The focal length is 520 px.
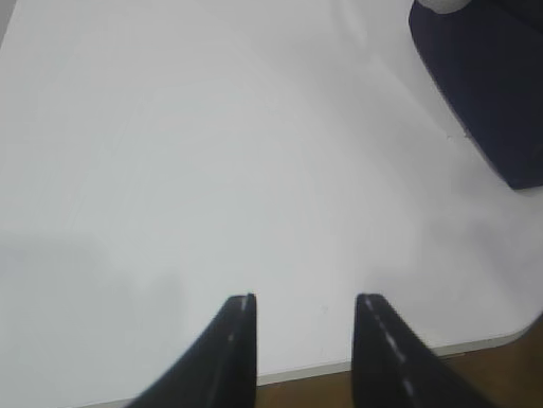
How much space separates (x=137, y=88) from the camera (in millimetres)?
520

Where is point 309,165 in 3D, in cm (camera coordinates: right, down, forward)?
(3.2, -3.2, 43.9)

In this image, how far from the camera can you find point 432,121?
1.495ft

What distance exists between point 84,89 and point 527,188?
417 mm

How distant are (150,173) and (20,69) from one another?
0.721 ft

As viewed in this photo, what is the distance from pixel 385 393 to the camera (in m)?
0.09

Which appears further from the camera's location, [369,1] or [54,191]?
[369,1]

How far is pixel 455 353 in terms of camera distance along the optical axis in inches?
13.44

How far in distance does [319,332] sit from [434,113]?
23.0 centimetres

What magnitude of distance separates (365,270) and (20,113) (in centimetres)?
36.3

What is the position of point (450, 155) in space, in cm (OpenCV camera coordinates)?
(15.0, -4.1, 43.1)

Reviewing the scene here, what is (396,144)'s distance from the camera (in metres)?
0.44

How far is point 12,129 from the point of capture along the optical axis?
1.641 feet

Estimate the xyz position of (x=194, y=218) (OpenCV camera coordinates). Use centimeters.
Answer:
(-6.1, 1.2, 41.8)

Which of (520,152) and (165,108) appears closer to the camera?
(520,152)

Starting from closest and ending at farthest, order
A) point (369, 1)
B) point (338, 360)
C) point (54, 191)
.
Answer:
1. point (338, 360)
2. point (54, 191)
3. point (369, 1)

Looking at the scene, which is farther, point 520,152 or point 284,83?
point 284,83

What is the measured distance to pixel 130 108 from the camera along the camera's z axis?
0.50 m

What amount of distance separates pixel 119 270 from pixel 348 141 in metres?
0.22

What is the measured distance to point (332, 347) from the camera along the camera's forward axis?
13.58 inches

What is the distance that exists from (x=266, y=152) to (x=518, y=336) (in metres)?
0.24

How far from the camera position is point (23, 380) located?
1.157 feet

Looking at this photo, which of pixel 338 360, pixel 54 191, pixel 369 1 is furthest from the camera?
pixel 369 1
